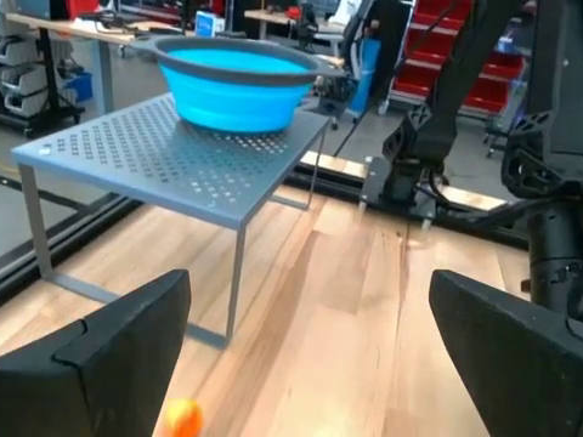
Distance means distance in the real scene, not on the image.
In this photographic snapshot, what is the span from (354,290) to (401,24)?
384.1 centimetres

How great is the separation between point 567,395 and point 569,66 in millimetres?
394

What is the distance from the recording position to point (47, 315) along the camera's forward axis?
0.379 m

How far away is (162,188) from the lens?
32.3cm

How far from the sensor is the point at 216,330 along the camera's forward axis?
1.311 feet

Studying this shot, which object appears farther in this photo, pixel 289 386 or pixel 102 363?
pixel 289 386

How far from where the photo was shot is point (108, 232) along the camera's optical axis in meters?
0.507

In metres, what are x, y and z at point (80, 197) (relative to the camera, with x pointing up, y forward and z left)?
(0.114, 2.069, 1.136)

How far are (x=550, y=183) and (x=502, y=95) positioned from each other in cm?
391.2

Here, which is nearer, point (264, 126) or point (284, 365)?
point (284, 365)

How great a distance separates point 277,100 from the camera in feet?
1.362

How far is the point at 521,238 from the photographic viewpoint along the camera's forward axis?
24.77 inches

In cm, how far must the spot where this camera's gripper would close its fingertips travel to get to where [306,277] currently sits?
38.9

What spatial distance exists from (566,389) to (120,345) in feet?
0.246

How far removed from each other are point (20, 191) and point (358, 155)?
223.4 centimetres

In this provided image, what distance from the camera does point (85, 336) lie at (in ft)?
0.215

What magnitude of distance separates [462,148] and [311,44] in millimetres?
1626

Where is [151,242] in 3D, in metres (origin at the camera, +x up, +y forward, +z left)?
(-0.031, 0.504, 0.183)

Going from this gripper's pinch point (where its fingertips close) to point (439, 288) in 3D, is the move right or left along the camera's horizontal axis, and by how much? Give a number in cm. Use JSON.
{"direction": "right", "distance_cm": 3.3}

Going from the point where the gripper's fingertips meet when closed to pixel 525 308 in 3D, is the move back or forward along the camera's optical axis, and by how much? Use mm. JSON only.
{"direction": "back", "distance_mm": 29}

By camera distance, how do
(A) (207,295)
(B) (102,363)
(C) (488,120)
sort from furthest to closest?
(C) (488,120), (A) (207,295), (B) (102,363)

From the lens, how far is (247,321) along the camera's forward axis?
1.370ft

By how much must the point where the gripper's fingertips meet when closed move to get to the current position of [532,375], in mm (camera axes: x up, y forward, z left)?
(-8, -38, -37)

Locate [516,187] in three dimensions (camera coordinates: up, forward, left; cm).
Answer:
(2.8, 36.6, -20.6)

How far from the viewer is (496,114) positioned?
3.749 metres

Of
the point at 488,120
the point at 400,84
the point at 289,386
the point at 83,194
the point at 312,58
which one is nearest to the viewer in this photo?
the point at 289,386

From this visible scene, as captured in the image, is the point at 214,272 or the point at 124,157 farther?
the point at 214,272
